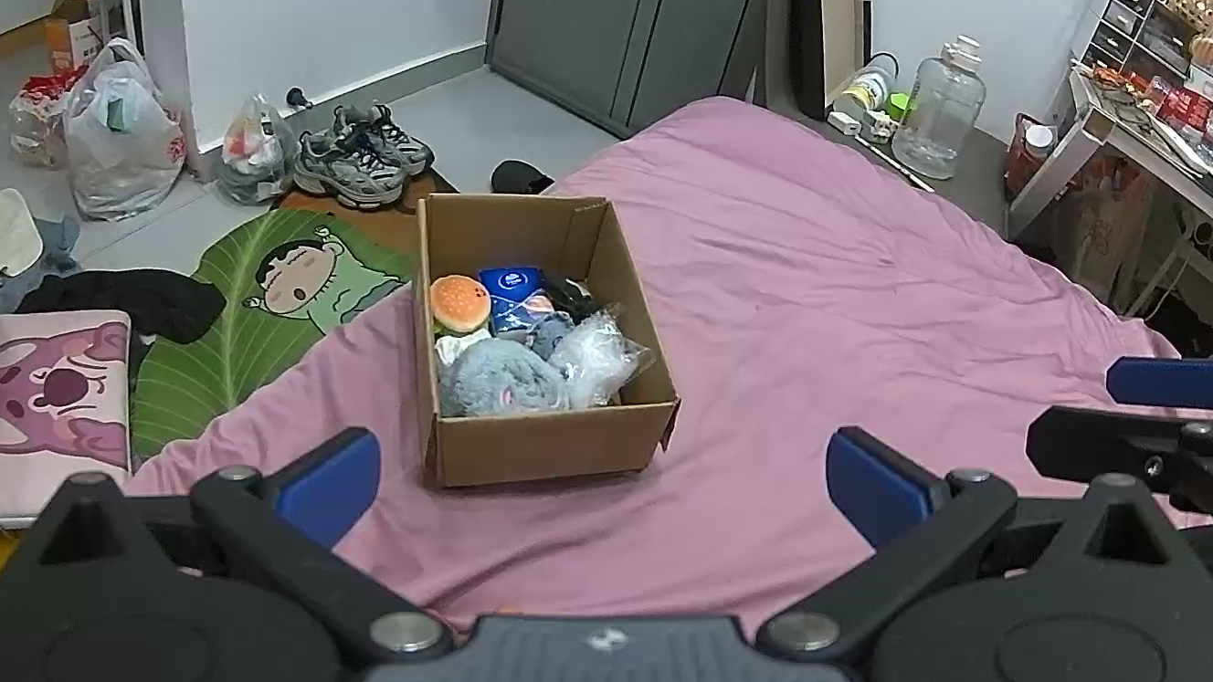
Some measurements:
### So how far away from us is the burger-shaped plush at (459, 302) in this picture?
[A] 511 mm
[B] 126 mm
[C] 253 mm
[A]

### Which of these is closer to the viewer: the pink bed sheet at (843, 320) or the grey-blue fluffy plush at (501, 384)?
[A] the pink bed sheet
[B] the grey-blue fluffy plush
[B]

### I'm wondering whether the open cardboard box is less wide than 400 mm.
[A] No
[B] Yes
[B]

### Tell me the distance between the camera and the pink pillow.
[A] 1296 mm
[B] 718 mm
[B]

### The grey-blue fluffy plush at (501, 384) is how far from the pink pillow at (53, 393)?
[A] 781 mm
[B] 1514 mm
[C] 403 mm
[A]

